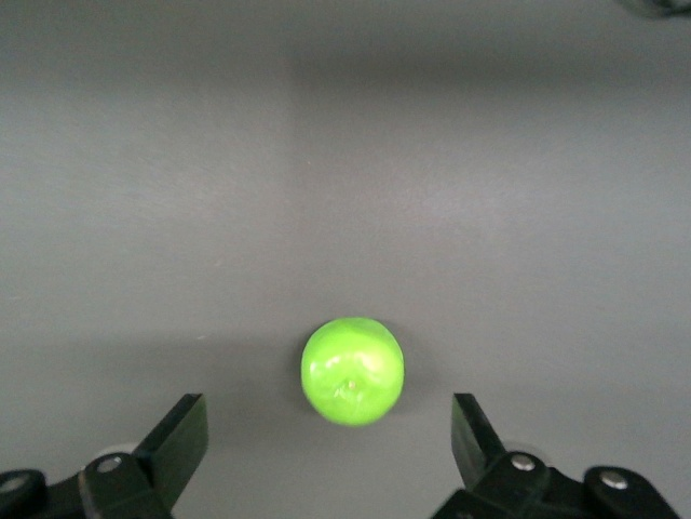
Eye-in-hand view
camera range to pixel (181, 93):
13.6 inches
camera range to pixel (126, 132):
13.6 inches
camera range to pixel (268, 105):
13.6 inches
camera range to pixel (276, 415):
13.8 inches
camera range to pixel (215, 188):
13.6 inches
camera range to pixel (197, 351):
13.7 inches
